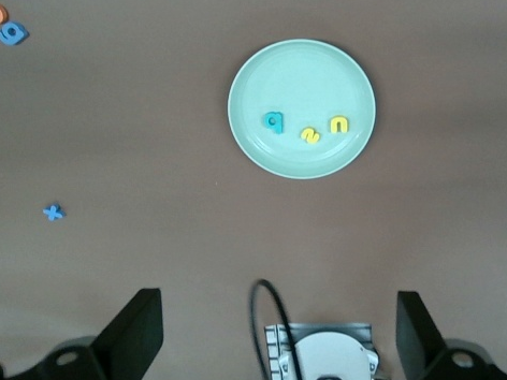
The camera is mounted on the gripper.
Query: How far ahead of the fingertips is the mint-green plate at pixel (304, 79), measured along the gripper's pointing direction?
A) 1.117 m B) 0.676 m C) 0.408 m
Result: C
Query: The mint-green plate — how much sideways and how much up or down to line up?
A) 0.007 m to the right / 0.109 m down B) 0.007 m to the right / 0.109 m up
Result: B
